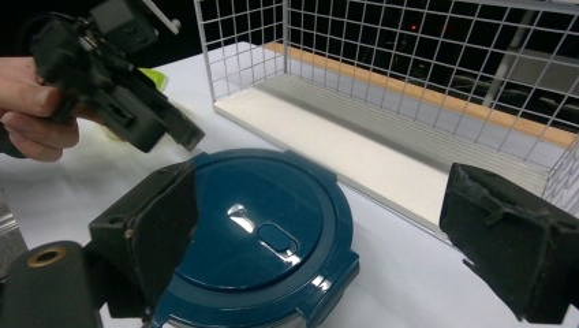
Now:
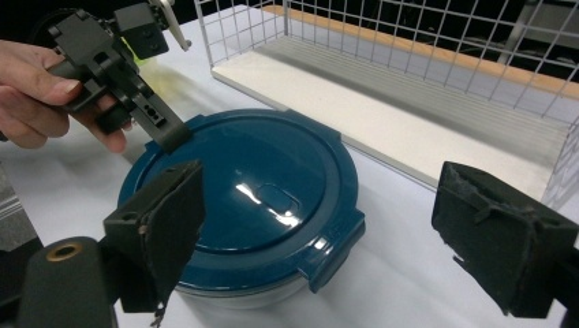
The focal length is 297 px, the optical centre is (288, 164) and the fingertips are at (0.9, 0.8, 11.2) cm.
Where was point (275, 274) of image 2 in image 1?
[273, 314]
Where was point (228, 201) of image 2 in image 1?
[229, 238]
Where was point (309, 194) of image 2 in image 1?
[307, 234]
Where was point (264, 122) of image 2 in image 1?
[264, 161]
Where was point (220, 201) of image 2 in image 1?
[221, 237]
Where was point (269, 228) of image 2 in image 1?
[268, 267]
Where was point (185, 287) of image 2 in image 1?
[180, 323]
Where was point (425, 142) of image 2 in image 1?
[417, 183]
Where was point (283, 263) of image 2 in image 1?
[281, 302]
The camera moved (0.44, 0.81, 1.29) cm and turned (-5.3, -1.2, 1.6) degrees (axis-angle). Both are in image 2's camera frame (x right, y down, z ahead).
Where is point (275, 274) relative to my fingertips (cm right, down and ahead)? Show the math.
Match in image 1: (273, 314)
Lens distortion: small
With the camera's turn undone = (273, 314) rotated by (5.3, 1.2, -1.6) degrees = (283, 281)
Parallax in x = 283 − 275 = 8 px, too small to triangulate
Depth ≈ 14.2 cm
Right of the camera = (x − centre x) × depth ÷ focal length = (275 − 288) × 14.2 ÷ 297 = -0.6 cm
Down from the camera = (y − centre y) × depth ÷ focal length = (274 − 164) × 14.2 ÷ 297 = 5.3 cm
From the fingertips = (right, down, depth) − fingertips = (-0.6, 5.3, 14.2) − (0.9, 0.8, 11.2) = (-1.5, 4.5, 3.0) cm
Would the fingertips close on that exact spot? no
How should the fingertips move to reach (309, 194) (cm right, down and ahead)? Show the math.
Match in image 1: (307, 234)
Lens distortion: small
With the camera's turn undone = (307, 234) rotated by (5.3, 1.2, -1.6) degrees = (314, 205)
Parallax in y = 205 − 194 = 11 px
Pixels from centre = 205 − 164 = 41 px
Depth = (focal length × move down − pixels from centre × move ahead) ÷ parallax = (297 × 0.81 − 41 × 1.29) ÷ 11 = (240.57 − 52.89) ÷ 11 = 187.68 ÷ 11 = 17.1 cm
Right of the camera = (x − centre x) × depth ÷ focal length = (309 − 288) × 17.1 ÷ 297 = 1.2 cm
Down from the camera = (y − centre y) × depth ÷ focal length = (194 − 164) × 17.1 ÷ 297 = 1.7 cm
From the fingertips = (right, down, depth) − fingertips = (1.2, 1.7, 17.1) − (0.9, 0.8, 11.2) = (0.3, 0.9, 5.9) cm
Would the fingertips close on that exact spot? no
